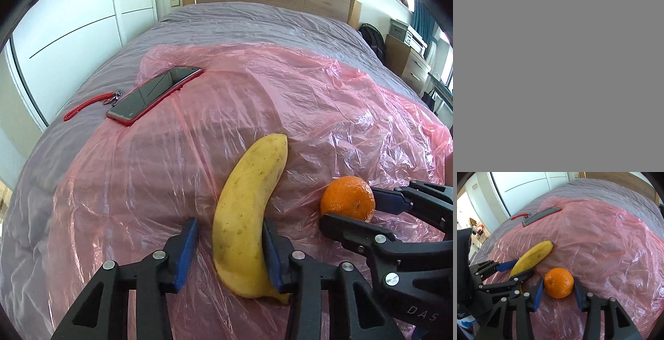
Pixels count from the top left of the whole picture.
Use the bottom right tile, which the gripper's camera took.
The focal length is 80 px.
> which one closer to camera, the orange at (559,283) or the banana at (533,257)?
the orange
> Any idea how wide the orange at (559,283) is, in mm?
about 41 mm
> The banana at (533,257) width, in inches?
about 1.2 in
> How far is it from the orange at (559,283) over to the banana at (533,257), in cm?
about 7.1 cm
